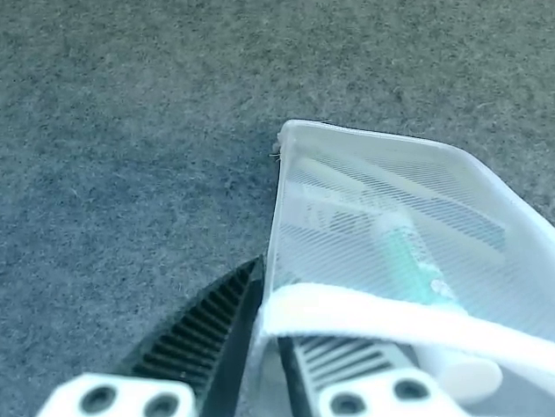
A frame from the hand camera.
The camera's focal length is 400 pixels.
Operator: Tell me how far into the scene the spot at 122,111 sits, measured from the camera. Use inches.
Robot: 11.2in
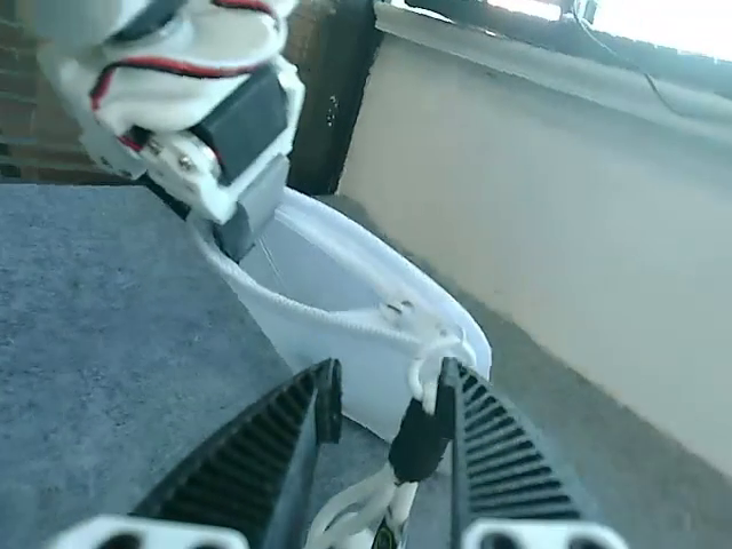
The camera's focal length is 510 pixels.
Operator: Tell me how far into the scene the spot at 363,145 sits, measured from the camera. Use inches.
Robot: 27.9in
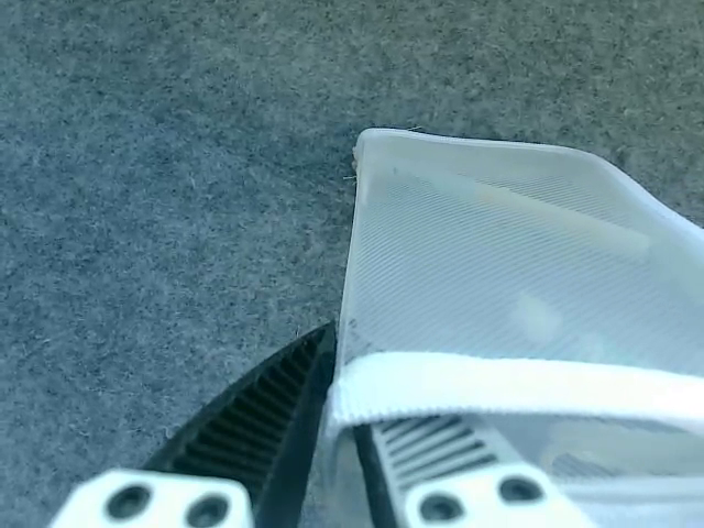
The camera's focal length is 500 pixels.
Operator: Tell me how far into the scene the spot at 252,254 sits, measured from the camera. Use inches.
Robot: 10.6in
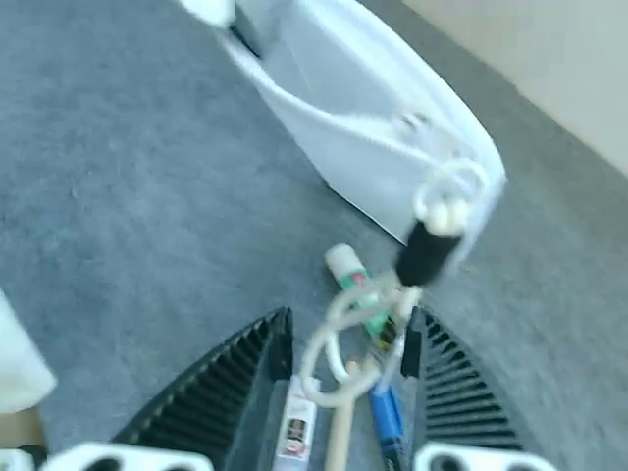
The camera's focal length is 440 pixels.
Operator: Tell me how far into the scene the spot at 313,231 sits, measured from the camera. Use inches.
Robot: 13.0in
